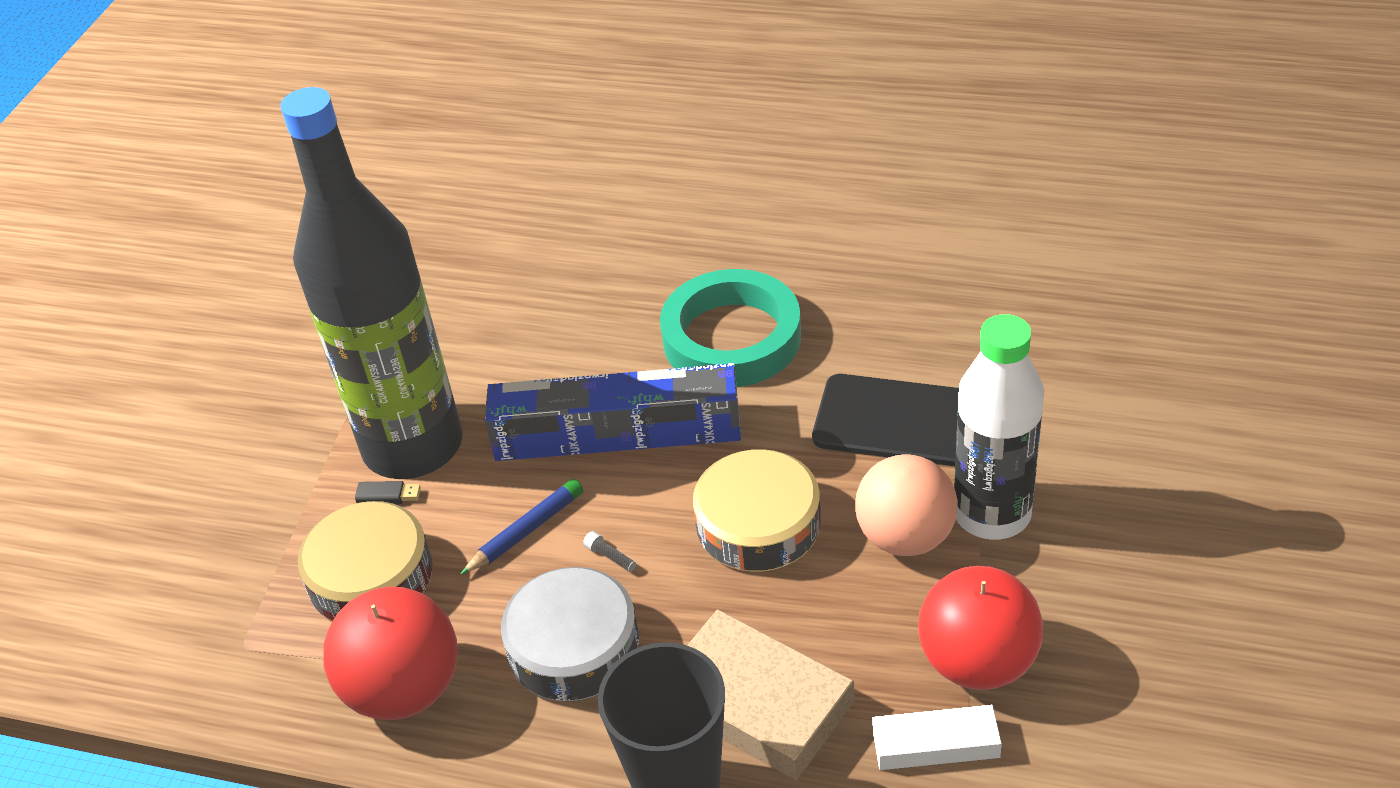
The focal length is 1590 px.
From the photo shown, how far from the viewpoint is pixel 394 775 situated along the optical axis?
97.0 centimetres

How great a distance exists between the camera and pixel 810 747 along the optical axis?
942 millimetres

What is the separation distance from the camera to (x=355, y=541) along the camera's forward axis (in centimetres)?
105.8

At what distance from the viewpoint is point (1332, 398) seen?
1.122 meters

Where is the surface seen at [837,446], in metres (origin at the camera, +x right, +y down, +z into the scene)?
(0.097, 0.037, 1.121)

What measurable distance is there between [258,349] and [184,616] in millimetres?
259

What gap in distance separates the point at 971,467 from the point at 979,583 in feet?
0.315

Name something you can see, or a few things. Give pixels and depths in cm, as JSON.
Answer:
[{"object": "can", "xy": [363, 554], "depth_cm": 104.9}]

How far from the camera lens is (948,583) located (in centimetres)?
95.8

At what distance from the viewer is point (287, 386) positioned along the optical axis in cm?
122.0

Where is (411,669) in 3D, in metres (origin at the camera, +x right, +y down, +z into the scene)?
(-0.173, 0.165, 0.952)

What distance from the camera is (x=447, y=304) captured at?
1.271m

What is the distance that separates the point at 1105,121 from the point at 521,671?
722 mm

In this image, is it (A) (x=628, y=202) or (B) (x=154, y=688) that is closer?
(B) (x=154, y=688)

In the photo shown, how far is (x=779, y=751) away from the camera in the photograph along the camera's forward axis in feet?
3.058

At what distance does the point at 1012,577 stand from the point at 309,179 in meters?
0.495

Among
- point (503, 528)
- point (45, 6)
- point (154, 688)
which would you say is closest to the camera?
point (154, 688)

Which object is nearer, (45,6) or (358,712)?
(358,712)
